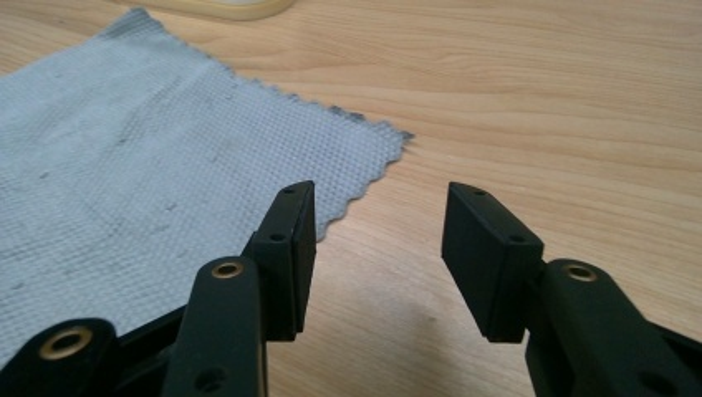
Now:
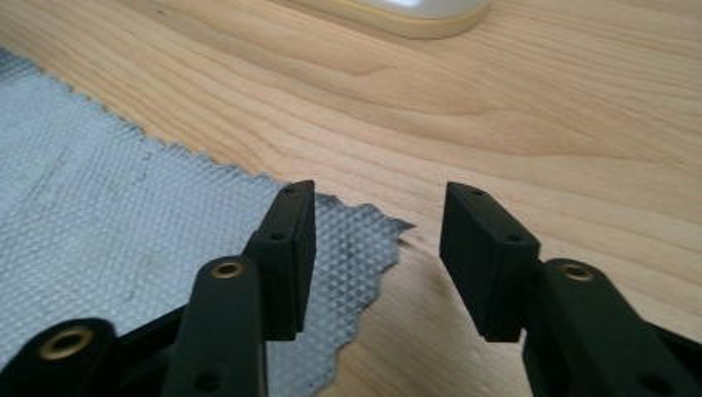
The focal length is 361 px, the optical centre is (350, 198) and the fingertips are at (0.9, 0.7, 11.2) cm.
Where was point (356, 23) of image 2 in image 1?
[203, 16]
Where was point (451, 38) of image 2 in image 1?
[269, 18]
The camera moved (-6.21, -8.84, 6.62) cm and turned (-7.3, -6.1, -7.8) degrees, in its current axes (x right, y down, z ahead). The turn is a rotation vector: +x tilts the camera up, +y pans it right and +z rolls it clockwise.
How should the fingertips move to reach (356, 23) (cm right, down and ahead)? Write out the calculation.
Same point in image 1: (203, 16)
Lens distortion: small
With the camera's turn undone = (203, 16) rotated by (7.3, 6.1, 7.8) degrees = (266, -55)
Parallax in x = 266 - 356 = -90 px
Pixels from centre = 266 - 350 = -84 px
Depth = (focal length * move right - pixels from centre * move ahead) / parallax = (361 * (-6.21) - (-84) * 6.62) / (-90) = (-2241.81 - (-556.08)) / (-90) = -1685.73 / (-90) = 18.7 cm
Right of the camera = (x - centre x) * depth / focal length = (356 - 350) * 18.7 / 361 = 0.3 cm
Down from the camera = (y - centre y) * depth / focal length = (23 - 198) * 18.7 / 361 = -9.1 cm
Offset = (right, down, depth) - fingertips = (0.3, -9.1, 18.7) - (0.9, 0.7, 11.2) = (-0.6, -9.8, 7.5) cm
Would the fingertips close on that exact spot? no
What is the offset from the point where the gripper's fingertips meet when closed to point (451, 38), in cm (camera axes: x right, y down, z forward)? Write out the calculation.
Same point in image 1: (269, 18)
Lens distortion: small
With the camera's turn undone = (269, 18) rotated by (7.3, 6.1, 7.8) degrees = (334, -48)
Parallax in x = 334 - 451 = -117 px
Pixels from centre = 334 - 350 = -16 px
Depth = (focal length * move right - pixels from centre * move ahead) / parallax = (361 * (-6.21) - (-16) * 6.62) / (-117) = (-2241.81 - (-105.92)) / (-117) = -2135.89 / (-117) = 18.3 cm
Right of the camera = (x - centre x) * depth / focal length = (451 - 350) * 18.3 / 361 = 5.1 cm
Down from the camera = (y - centre y) * depth / focal length = (38 - 198) * 18.3 / 361 = -8.1 cm
Offset = (right, down, depth) - fingertips = (5.1, -8.1, 18.3) - (0.9, 0.7, 11.2) = (4.2, -8.8, 7.1) cm
Would the fingertips close on that exact spot? no
